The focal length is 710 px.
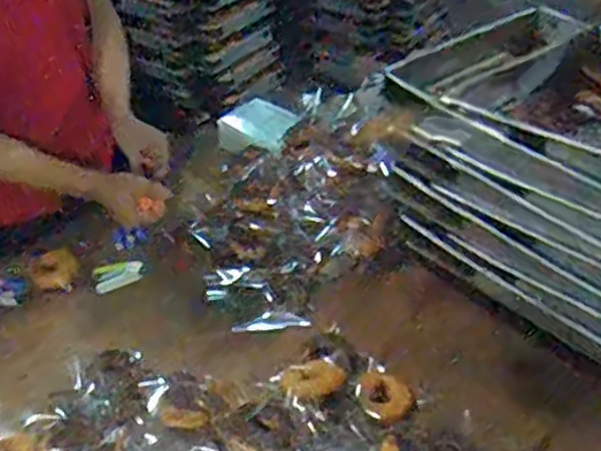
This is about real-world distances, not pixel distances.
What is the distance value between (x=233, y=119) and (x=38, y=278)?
500mm

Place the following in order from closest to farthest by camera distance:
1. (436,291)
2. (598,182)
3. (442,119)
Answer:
(598,182) → (442,119) → (436,291)

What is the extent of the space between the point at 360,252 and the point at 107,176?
0.431m

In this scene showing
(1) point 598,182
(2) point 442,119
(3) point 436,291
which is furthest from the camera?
(3) point 436,291

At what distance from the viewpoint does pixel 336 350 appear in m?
1.027

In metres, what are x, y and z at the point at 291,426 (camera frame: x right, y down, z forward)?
(-0.011, 0.245, 0.865)

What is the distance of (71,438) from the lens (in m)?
0.882

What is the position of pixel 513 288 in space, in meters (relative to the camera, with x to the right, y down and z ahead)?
(0.295, 0.087, 1.006)

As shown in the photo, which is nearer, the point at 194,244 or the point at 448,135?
the point at 448,135

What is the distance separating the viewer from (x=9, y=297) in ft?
3.650

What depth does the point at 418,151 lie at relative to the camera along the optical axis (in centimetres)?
103.7

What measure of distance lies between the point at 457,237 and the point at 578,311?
18.9cm

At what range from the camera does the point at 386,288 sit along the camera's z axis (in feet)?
3.689

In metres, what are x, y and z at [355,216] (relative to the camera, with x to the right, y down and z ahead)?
(0.087, -0.014, 1.133)

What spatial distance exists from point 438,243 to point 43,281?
630 mm

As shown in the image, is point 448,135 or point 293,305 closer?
point 448,135

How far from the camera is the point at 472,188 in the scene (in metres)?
0.986

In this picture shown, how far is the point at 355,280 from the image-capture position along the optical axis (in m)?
1.138

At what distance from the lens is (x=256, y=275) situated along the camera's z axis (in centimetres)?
115.4

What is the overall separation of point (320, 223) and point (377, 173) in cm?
12.5

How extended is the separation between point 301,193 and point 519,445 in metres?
0.496

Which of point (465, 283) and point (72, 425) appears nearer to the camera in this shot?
point (72, 425)

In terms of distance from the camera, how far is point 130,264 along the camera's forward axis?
1.154m
